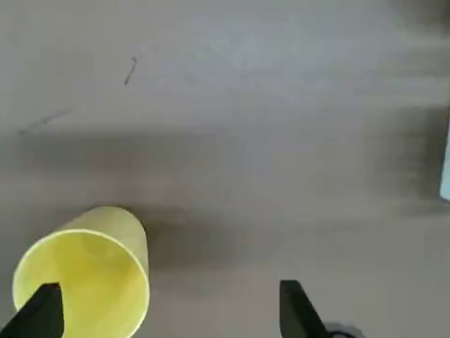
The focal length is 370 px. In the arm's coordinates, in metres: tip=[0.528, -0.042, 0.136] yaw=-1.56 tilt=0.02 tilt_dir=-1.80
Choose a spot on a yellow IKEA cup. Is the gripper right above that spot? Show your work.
Yellow IKEA cup: at (94, 254)
Where the gripper would land: (180, 204)
Error right in the picture ≈ -0.065 m
Error up in the picture ≈ -0.038 m
Picture right, in the arm's axes = (cos(yaw), sin(yaw)) = (cos(-1.56), sin(-1.56)) = (0.011, -1.000)
Picture up, in the arm's axes = (-sin(yaw), cos(yaw)) = (1.000, 0.011)
Move = error right · picture right + error up · picture up = -0.065 · (0.011, -1.000) + (-0.038) · (1.000, 0.011) = (-0.039, 0.065) m
Goal = tip + move = (0.528, -0.042) + (-0.039, 0.065) = (0.489, 0.023) m
Length of the move = √((-0.039)² + 0.065²) = 0.076 m
Lined up (within 0.02 m)? 0.076 ≥ 0.02, so no
